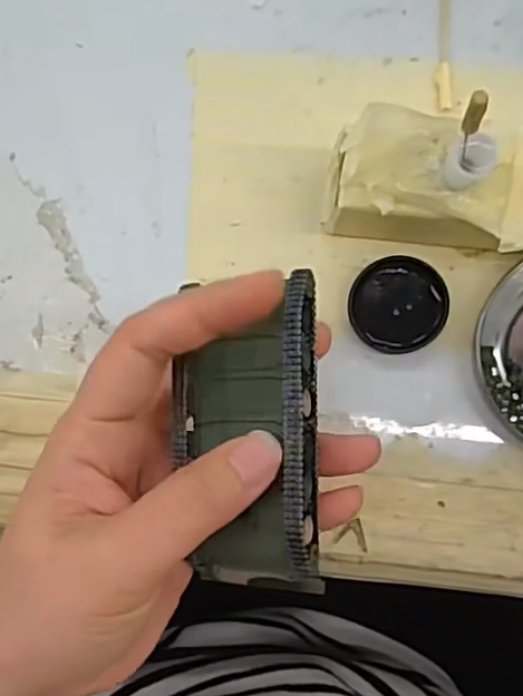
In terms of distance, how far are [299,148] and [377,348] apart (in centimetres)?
8.5

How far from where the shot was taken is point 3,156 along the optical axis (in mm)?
271

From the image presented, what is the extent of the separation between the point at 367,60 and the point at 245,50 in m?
0.05

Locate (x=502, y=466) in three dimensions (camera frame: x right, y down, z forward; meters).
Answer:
(0.089, 0.046, 0.261)

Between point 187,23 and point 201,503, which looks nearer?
point 201,503

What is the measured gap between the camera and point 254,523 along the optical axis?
0.20 meters

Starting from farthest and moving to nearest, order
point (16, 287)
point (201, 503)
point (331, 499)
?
1. point (16, 287)
2. point (331, 499)
3. point (201, 503)

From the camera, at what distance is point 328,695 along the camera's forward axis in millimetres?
268

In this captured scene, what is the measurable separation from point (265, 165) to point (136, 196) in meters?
0.05

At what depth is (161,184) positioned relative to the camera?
271 mm

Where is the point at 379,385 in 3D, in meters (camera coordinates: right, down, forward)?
(0.044, 0.016, 0.264)

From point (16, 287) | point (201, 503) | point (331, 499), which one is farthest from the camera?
point (16, 287)

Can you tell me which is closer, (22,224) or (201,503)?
(201,503)

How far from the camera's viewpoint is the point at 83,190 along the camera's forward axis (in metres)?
0.27

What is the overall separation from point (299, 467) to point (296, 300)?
0.161 feet

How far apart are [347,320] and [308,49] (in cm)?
11.0

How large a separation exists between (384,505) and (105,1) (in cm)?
23.2

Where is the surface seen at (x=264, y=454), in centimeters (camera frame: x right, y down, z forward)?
(0.0, 3.2, 19.3)

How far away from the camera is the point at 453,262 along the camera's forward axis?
269 mm

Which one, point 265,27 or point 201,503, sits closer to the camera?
point 201,503

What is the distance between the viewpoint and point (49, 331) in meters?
0.26

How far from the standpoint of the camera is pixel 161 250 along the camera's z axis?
0.27 meters

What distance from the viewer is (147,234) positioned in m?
0.27
